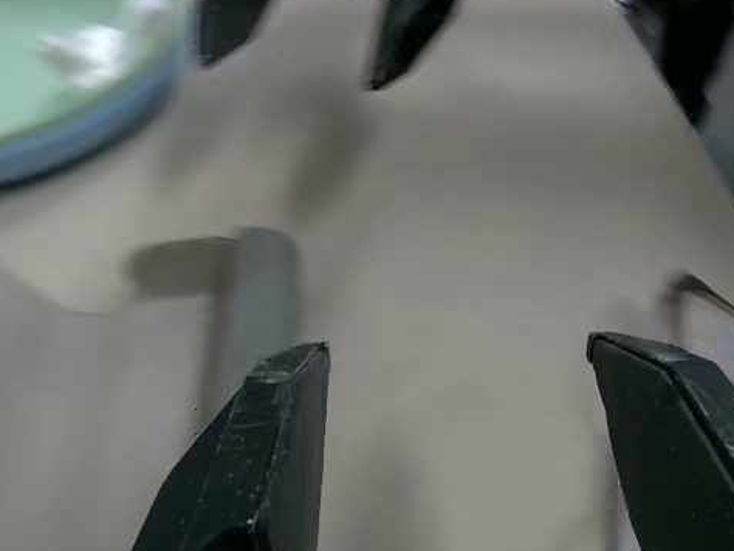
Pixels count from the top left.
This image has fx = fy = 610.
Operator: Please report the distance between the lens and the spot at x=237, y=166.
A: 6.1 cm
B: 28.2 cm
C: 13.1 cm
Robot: B: 28.2 cm
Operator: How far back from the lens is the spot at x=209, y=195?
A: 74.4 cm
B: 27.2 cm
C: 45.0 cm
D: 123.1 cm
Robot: B: 27.2 cm
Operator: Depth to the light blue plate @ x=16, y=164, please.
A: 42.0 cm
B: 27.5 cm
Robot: B: 27.5 cm
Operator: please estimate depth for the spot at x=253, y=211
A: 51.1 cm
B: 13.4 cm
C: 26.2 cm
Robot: C: 26.2 cm
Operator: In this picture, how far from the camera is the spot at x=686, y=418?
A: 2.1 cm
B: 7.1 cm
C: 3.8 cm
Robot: B: 7.1 cm
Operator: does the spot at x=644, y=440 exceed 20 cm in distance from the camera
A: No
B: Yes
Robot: A: No
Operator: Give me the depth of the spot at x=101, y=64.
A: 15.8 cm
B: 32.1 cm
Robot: B: 32.1 cm
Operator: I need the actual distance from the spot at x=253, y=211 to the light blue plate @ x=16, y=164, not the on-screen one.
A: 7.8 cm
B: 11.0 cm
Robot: B: 11.0 cm
